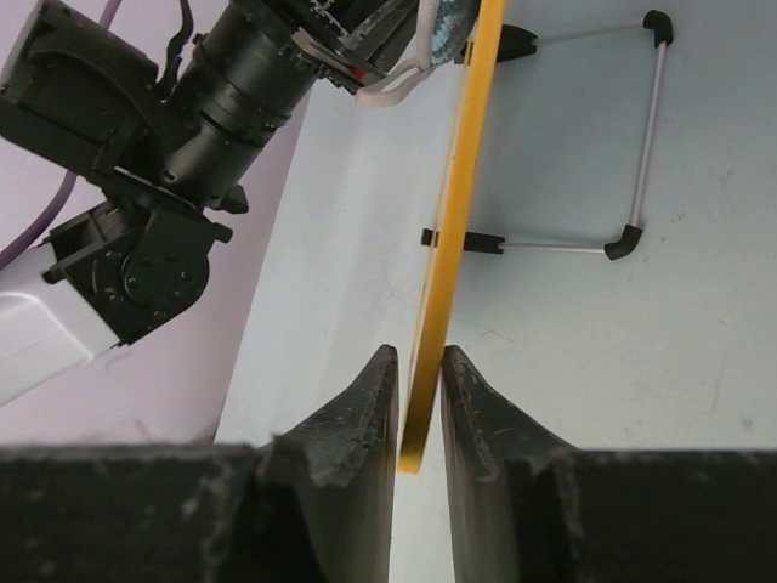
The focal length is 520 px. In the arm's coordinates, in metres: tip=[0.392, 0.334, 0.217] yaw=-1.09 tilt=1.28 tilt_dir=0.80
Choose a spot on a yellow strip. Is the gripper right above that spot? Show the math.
Yellow strip: pixel (436, 316)
Going straight down, the gripper lands at: (689, 388)
Gap right in the image ≈ 0.018 m, after correcting for the viewing angle (in raw pixels, the point is left of the landing spot)
Gap up in the image ≈ 0.008 m
Image right, in the arm's axes = (cos(yaw), sin(yaw)) = (cos(-1.09), sin(-1.09)) = (0.462, -0.887)
Image up, in the arm's axes = (-sin(yaw), cos(yaw)) = (0.887, 0.462)
Move = gap right × image right + gap up × image up = 0.018 × (0.462, -0.887) + 0.008 × (0.887, 0.462) = (0.015, -0.012) m
Target = tip + move = (0.392, 0.334) + (0.015, -0.012) = (0.407, 0.322) m
Length of the move = √(0.015² + (-0.012)²) = 0.019 m
Lined up (within 0.02 m)? 0.019 < 0.02, so yes
